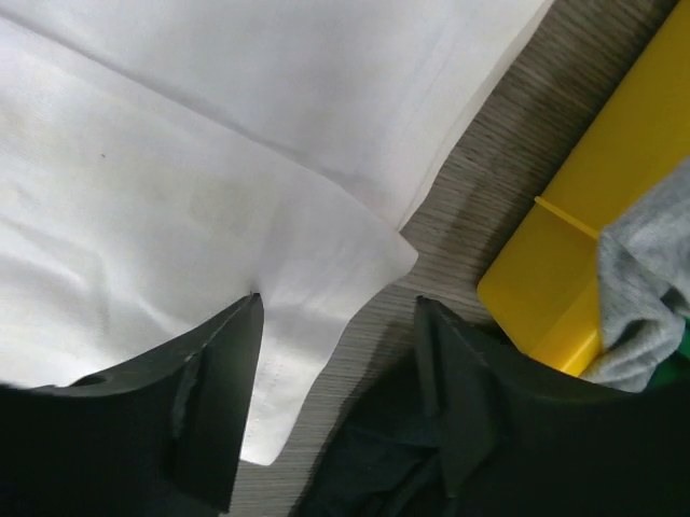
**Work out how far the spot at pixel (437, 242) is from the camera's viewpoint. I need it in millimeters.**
169 mm from the camera.

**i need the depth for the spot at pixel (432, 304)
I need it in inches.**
The camera is 5.5 in from the spot at pixel (432, 304).

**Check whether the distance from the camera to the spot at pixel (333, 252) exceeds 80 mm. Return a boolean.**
True

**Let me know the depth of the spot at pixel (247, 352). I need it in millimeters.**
131 mm or so.

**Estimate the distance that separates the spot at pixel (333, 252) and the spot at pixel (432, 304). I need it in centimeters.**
Just about 3.9 cm.

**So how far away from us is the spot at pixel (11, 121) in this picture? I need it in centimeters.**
10.5 cm or so.

